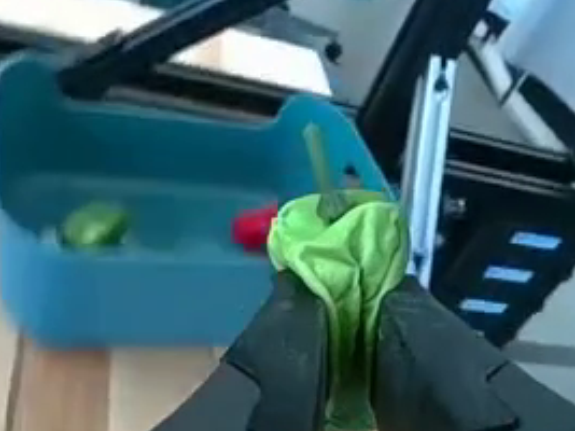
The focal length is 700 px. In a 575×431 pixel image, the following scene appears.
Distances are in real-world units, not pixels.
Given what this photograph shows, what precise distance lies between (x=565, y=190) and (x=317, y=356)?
0.563 m

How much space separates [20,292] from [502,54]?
3.028 m

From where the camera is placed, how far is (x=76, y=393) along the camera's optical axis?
0.320 m

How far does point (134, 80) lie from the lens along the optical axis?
1.617 feet

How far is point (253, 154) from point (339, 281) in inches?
13.69

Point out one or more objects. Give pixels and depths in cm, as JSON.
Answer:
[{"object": "small green pepper", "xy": [339, 253], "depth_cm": 10.0}, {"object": "blue-grey basket", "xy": [100, 296], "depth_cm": 29.6}]

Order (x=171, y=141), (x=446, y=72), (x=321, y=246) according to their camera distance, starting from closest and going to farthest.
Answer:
(x=321, y=246), (x=171, y=141), (x=446, y=72)

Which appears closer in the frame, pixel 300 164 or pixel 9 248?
pixel 9 248

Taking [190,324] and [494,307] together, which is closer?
[190,324]

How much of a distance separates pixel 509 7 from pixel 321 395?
328.6 cm

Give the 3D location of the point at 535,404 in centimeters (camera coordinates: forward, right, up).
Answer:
(6.6, 2.3, -1.8)

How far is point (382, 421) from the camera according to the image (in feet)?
0.279

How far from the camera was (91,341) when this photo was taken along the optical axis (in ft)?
1.067

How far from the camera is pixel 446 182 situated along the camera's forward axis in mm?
546

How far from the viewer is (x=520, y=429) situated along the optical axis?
0.061m

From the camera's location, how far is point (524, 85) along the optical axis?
2956 mm

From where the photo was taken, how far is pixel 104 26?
555mm

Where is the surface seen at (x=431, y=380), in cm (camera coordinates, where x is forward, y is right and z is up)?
(7.1, 1.5, -1.7)
